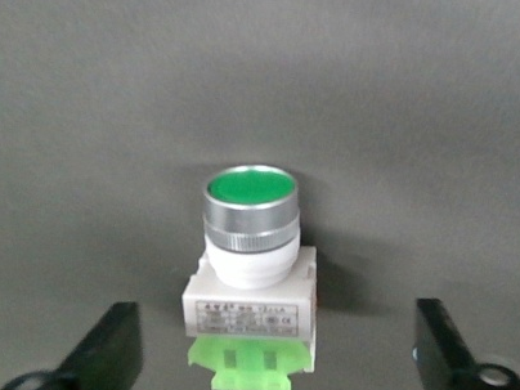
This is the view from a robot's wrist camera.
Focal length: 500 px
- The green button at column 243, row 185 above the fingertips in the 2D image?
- Yes.
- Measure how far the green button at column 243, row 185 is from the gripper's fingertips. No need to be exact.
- Approximately 0.06 m.
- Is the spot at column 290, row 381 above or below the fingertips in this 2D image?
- Below.
